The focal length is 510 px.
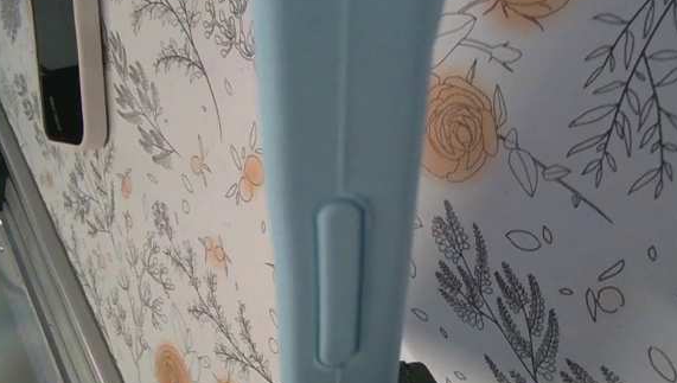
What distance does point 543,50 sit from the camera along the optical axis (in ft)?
0.377

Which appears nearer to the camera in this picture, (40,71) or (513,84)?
(513,84)

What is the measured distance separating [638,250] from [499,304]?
0.037 m

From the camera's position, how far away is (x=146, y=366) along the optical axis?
0.290m

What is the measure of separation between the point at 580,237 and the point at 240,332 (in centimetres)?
15.1

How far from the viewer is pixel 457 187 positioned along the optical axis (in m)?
0.134

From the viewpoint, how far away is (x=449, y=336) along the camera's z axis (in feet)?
0.460

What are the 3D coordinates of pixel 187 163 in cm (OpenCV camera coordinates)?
(-6.7, -1.3, 23.2)

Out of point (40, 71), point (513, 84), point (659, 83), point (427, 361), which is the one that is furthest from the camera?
point (40, 71)

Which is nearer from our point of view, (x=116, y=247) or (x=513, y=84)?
(x=513, y=84)

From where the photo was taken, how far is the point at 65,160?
343 millimetres

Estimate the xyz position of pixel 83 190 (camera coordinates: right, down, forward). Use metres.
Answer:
(-0.160, 0.000, 0.327)

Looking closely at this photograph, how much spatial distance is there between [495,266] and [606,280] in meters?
0.027

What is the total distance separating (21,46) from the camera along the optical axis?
38.0 cm

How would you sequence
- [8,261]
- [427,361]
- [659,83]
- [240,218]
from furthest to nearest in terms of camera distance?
1. [8,261]
2. [240,218]
3. [427,361]
4. [659,83]

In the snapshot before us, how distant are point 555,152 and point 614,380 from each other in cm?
5.3

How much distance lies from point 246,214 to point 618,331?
0.139 m

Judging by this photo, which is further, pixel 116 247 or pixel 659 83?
pixel 116 247

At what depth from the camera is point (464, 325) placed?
137mm

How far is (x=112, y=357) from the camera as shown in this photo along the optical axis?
340mm

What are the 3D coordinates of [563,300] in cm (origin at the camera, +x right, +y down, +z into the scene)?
(5.3, 2.6, 11.6)

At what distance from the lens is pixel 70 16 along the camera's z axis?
0.274 metres

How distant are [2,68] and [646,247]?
0.474 meters
